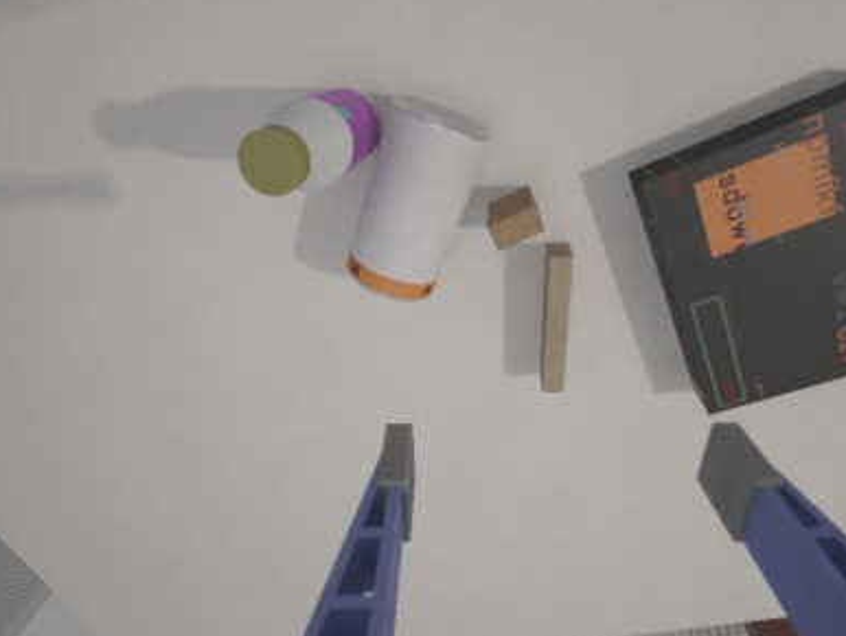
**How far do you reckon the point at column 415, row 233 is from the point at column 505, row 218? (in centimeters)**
5.7

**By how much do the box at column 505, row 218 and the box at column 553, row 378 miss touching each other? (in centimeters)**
2.7

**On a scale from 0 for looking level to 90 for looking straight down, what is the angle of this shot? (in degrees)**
62

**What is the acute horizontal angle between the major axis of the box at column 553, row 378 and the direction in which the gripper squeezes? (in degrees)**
88

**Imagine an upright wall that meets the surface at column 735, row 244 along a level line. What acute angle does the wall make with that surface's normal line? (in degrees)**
0

